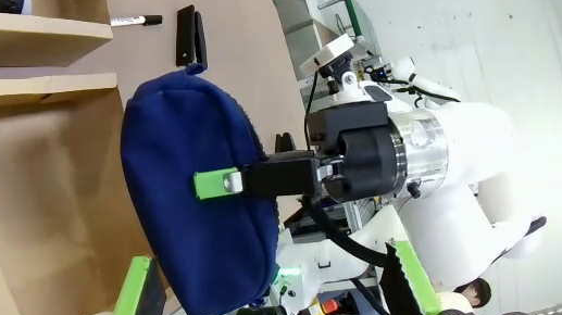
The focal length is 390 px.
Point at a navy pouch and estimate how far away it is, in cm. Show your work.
Location: (185, 127)
Endpoints: (159, 77), (246, 303)
Apparent size = √((246 - 159)² + (303 - 77)²) = 242 px
Real size ≈ 20.6 cm
Depth = focal length × real size / apparent size = 390 × 20.6 / 242 = 33.2 cm
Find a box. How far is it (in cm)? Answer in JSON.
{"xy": [67, 24], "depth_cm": 34.2}
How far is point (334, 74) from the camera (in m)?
0.363
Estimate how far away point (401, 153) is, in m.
0.338
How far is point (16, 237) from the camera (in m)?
0.339
